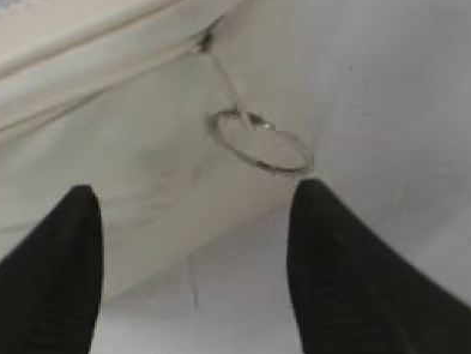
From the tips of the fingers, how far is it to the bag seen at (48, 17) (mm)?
Distance from the fingertips to the bag: 53 mm.

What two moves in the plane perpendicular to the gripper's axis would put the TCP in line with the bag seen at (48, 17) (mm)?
Shift 29 mm left and 41 mm up.

